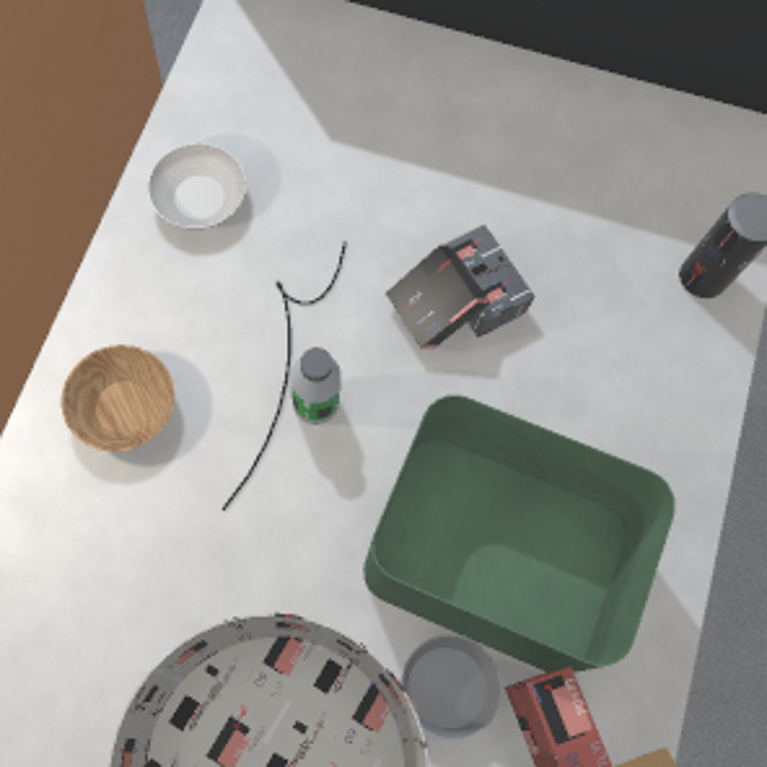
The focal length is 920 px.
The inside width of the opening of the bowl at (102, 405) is 11.0cm.
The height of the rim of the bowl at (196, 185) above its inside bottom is 2.4cm.
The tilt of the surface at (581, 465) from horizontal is 90 degrees.
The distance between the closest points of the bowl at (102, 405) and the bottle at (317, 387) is 11.9cm.
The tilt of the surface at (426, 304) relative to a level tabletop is 41 degrees.
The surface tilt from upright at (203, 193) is 90 degrees.
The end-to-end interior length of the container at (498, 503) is 22.8cm.
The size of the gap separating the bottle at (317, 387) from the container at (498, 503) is 8.8cm.
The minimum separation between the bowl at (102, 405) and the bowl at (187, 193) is 14.9cm.
